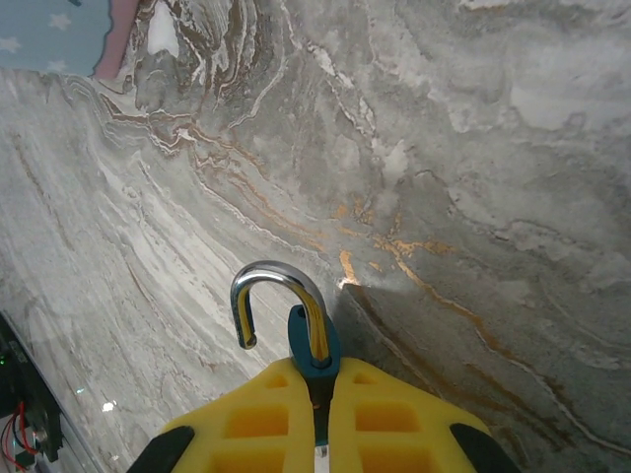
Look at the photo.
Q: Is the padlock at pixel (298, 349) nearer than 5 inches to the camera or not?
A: Yes.
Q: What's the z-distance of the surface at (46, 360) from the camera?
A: Close to 34.0 centimetres.
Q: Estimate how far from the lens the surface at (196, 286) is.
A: Roughly 15.2 centimetres from the viewpoint.
